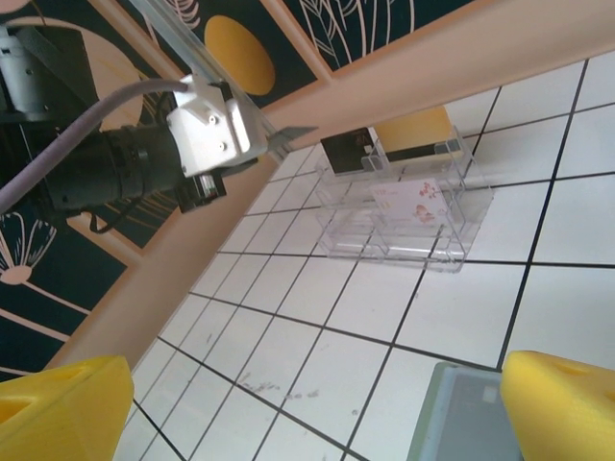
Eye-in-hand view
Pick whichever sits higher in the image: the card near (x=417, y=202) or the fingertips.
In the image, the card near (x=417, y=202) appears higher than the fingertips.
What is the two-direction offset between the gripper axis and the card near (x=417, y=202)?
Aligning the claw with the card near (x=417, y=202) in gripper coordinates takes 11.1 cm to the right and 7.2 cm down.
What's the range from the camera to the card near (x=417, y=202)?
It's 39.1 cm away.
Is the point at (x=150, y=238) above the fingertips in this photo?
Yes.
